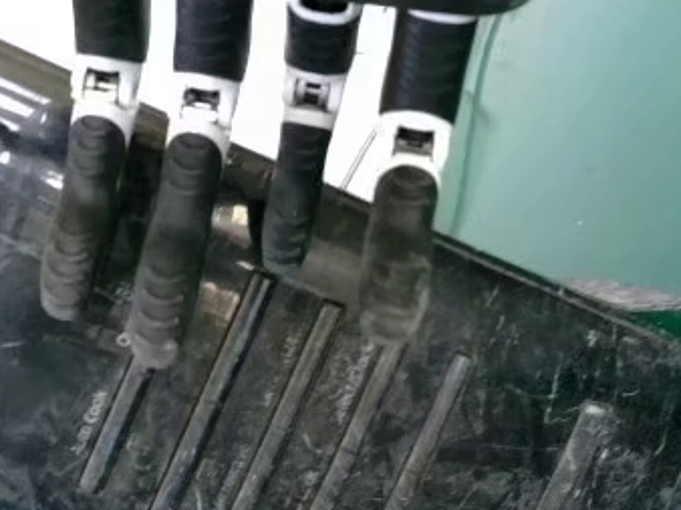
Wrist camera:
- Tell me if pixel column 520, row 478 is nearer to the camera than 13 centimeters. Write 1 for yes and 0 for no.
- 0
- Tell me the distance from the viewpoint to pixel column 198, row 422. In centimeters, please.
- 16.2 centimeters
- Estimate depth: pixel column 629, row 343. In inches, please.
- 7.4 inches
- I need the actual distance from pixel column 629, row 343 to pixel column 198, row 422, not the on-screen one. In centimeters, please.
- 11.1 centimeters
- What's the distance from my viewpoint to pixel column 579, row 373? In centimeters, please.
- 18.5 centimeters
